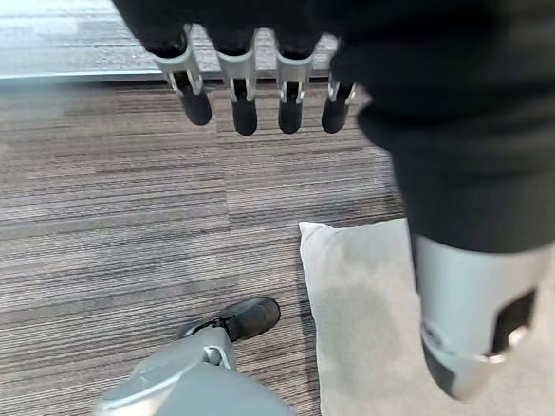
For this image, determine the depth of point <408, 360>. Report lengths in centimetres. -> 40 centimetres.
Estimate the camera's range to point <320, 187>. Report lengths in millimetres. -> 615 millimetres.
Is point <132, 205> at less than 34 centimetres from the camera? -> No.
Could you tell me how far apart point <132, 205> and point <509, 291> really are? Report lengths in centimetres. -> 57 centimetres.
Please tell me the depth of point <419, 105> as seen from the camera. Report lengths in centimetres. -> 5 centimetres.
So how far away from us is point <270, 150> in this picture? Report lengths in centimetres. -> 61 centimetres.
